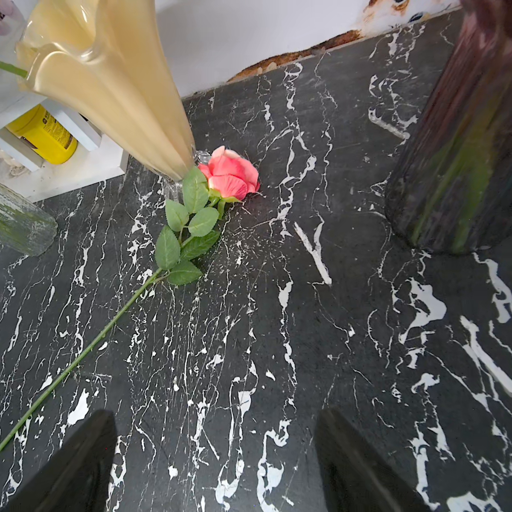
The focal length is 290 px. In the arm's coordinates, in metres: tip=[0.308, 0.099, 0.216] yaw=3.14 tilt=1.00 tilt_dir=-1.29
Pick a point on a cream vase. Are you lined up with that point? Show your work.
Cream vase: pixel (111, 80)
Going straight down, the gripper lands at: (308, 421)
Gap right in the image ≈ -0.101 m
Gap up in the image ≈ 0.234 m
Image right, in the arm's axes = (cos(yaw), sin(yaw)) = (cos(3.14), sin(3.14)) = (-1.000, 0.002)
Image up, in the arm's axes = (-sin(yaw), cos(yaw)) = (-0.002, -1.000)
Move = gap right × image right + gap up × image up = -0.101 × (-1.000, 0.002) + 0.234 × (-0.002, -1.000) = (0.101, -0.234) m
Goal = tip + move = (0.308, 0.099) + (0.101, -0.234) = (0.409, -0.135) m
Length of the move = √(0.101² + (-0.234)²) = 0.255 m
Lined up (within 0.02 m)? 0.255 ≥ 0.02, so no
